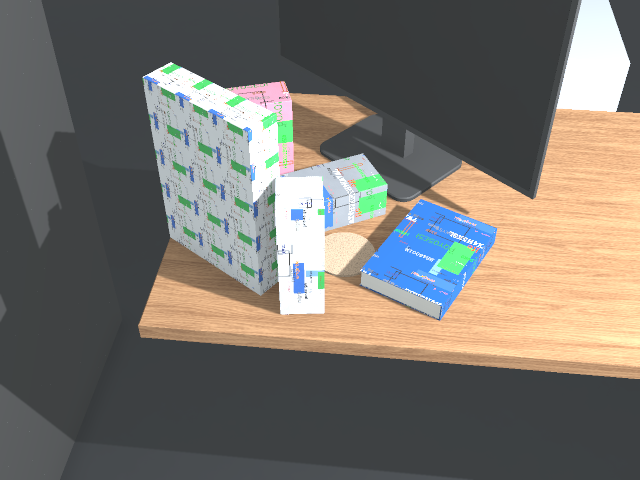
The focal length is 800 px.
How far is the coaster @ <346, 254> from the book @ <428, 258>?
13 cm.
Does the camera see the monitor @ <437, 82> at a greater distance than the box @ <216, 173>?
Yes.
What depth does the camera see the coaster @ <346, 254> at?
125 cm.
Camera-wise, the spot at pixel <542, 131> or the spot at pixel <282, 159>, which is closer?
The spot at pixel <542, 131>.
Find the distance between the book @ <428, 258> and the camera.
120 cm.
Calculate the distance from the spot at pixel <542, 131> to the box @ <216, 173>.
47 cm.
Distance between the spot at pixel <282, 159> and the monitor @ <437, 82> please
29 cm.
